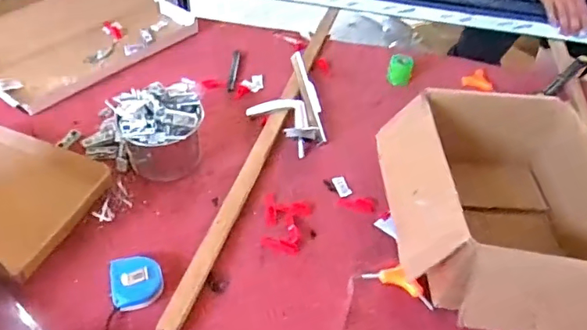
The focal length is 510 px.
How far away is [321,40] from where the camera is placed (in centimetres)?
113.1

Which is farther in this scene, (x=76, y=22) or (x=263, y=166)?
(x=76, y=22)

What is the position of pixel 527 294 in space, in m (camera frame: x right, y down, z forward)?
(0.282, 0.156, 0.617)

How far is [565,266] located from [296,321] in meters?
0.339

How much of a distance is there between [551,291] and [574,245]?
0.222 metres

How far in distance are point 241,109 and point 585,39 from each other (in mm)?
848

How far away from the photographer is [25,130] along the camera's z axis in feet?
2.919

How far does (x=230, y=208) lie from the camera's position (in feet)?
2.546

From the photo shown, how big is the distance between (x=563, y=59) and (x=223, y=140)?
87.9cm

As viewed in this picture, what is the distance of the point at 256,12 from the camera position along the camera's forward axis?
1692 mm

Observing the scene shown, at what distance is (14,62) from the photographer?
1.019m

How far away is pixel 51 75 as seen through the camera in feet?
3.348

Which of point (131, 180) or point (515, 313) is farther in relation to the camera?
point (131, 180)

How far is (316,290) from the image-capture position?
0.718 metres

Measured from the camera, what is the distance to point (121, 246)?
0.760 metres

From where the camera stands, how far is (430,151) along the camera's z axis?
0.711 meters

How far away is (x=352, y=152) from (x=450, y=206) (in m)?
0.292

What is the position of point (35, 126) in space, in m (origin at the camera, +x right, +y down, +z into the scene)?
(-0.459, -0.069, 0.903)

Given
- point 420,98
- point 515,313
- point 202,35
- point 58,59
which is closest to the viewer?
point 515,313

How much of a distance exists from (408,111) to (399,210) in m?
0.163

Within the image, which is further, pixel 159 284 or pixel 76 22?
pixel 76 22

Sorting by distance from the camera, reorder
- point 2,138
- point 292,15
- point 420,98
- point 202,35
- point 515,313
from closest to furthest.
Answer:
point 515,313
point 420,98
point 2,138
point 202,35
point 292,15

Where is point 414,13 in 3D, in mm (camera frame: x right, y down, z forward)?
(297, -371, 1233)
